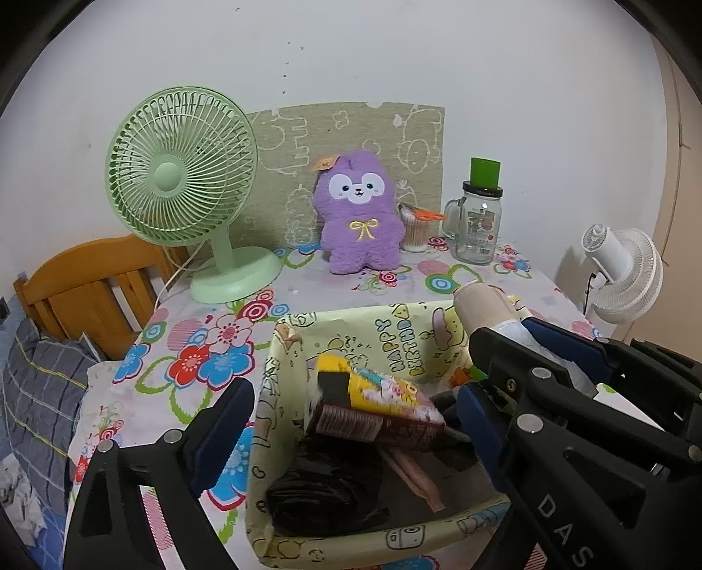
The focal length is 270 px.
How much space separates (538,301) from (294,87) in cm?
55.3

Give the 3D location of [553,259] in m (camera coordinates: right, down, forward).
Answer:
(0.588, -0.139, 0.627)

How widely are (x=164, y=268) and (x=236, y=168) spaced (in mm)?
355

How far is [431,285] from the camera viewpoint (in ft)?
1.301

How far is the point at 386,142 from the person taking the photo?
1.448 feet

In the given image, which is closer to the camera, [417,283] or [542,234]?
[417,283]

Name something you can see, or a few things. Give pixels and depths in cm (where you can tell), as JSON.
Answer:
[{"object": "pale yellow cartoon-print fabric bin", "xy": [397, 347], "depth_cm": 20.8}, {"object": "glass mug jar", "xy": [478, 228]}, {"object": "yellow cartoon snack pack", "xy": [377, 404], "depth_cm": 12.8}]

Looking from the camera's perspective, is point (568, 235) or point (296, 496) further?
point (568, 235)

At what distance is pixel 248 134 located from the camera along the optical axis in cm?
25.3

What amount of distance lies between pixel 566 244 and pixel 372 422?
820 millimetres

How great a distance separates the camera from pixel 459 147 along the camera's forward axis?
45.1cm

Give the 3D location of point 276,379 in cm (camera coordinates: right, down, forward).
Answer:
(-4.6, 4.3, 15.3)

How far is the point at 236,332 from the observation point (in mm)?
329

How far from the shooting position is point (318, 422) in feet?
0.384

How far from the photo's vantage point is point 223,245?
0.401 meters

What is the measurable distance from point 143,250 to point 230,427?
22.81 inches

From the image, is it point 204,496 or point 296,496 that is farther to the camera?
point 204,496

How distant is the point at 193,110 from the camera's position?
204 millimetres
